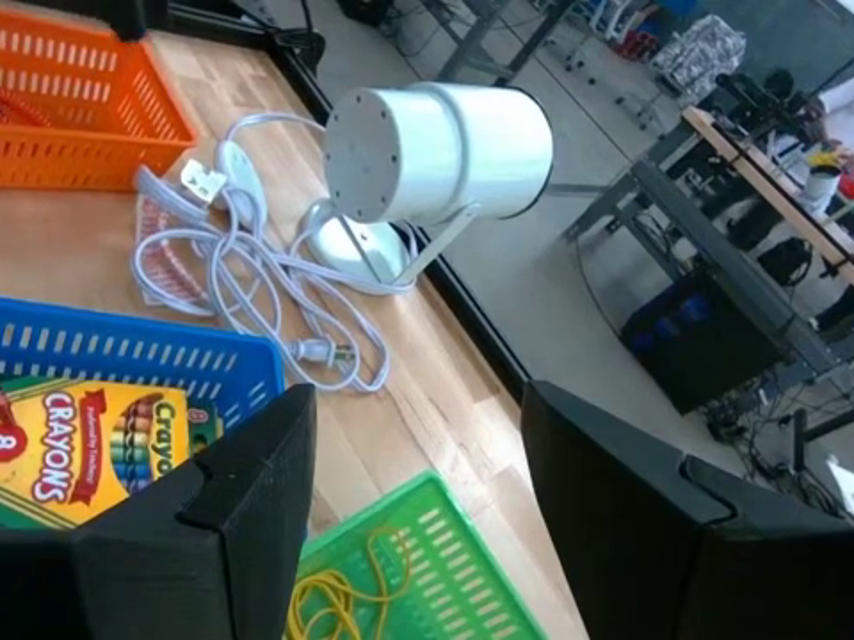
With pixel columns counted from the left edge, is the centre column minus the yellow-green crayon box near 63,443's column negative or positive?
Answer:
Positive.
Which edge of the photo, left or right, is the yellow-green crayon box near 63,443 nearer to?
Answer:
Left.
